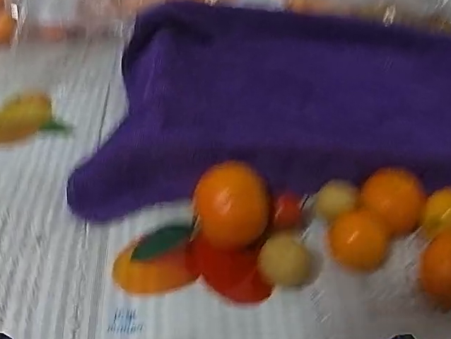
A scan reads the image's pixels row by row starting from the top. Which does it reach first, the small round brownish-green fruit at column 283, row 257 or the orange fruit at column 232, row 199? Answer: the orange fruit
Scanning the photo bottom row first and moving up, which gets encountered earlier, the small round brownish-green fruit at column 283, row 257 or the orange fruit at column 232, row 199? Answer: the small round brownish-green fruit
